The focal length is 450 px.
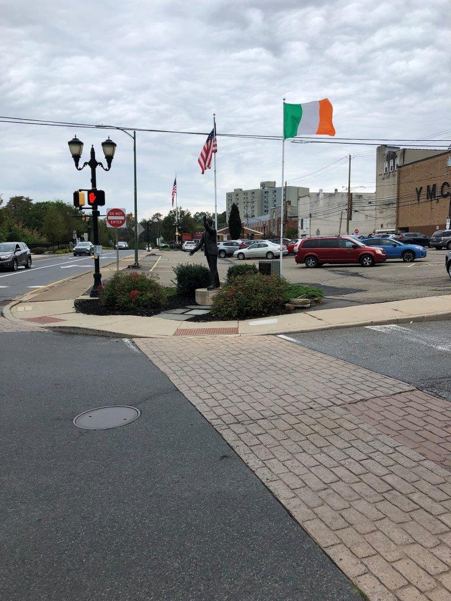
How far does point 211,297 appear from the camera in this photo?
12.1 m

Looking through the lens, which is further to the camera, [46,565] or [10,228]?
[10,228]

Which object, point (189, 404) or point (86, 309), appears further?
point (86, 309)

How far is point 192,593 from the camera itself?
2330 millimetres

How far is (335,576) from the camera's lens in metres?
2.43

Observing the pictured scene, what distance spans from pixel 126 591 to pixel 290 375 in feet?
13.3

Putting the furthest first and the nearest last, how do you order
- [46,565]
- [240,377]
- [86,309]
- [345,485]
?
[86,309], [240,377], [345,485], [46,565]

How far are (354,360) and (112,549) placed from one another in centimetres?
492

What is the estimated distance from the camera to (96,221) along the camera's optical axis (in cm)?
1453

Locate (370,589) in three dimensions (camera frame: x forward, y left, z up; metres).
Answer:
(2.34, -0.76, -1.50)

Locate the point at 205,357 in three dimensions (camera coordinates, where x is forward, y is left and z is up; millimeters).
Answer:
(7250, 327, -924)

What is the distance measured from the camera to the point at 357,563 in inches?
99.1

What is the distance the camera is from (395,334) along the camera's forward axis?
8.42 metres

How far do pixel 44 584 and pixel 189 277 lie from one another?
36.0 feet

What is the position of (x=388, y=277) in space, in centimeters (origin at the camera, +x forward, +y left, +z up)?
(1780, -646, 90)

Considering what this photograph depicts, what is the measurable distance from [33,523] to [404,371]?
4.90m

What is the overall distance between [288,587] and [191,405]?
9.15 feet

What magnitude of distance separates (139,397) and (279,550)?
3036 millimetres

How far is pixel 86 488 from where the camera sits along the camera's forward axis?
335cm

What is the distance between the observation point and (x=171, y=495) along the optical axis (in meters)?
3.23

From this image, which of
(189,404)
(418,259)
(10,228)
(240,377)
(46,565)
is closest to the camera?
(46,565)

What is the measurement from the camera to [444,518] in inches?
114

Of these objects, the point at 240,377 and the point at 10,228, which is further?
the point at 10,228
